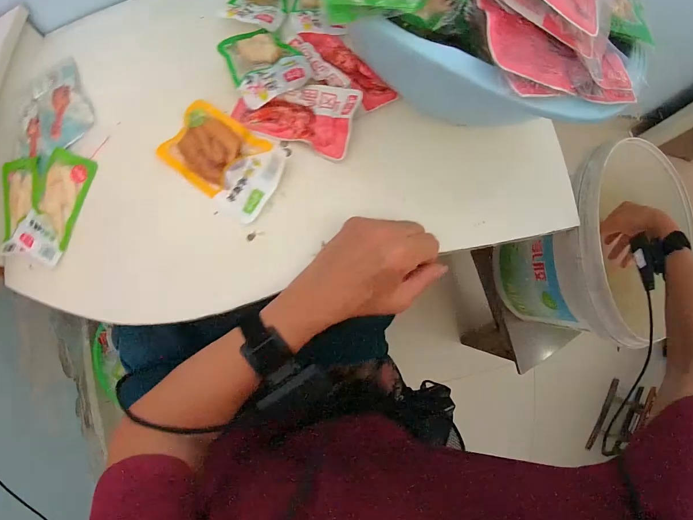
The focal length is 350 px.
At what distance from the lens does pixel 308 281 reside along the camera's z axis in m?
0.310

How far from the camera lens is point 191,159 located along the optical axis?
0.329 m

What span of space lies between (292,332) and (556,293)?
39.3 centimetres

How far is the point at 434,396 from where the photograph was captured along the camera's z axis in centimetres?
50.1

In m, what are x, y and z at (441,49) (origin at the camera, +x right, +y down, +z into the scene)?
(0.069, -0.137, 0.200)

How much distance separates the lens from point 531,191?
1.184 ft

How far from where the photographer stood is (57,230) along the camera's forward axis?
31.0 centimetres

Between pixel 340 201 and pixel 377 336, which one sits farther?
pixel 377 336

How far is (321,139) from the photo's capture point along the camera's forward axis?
339 mm

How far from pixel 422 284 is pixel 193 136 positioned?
274mm

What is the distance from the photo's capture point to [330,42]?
0.351 meters

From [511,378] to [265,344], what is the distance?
3.248ft

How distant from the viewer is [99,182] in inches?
12.94

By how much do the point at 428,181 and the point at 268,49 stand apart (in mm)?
225

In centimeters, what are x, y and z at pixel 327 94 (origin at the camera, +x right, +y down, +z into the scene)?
(-1.7, -17.2, 33.9)

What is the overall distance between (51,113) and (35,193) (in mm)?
109

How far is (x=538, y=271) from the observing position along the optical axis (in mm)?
497

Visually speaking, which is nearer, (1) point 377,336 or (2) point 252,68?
(2) point 252,68

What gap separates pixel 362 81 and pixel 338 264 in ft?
0.678

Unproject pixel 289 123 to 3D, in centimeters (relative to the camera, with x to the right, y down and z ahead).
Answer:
(-5.7, -13.9, 33.8)
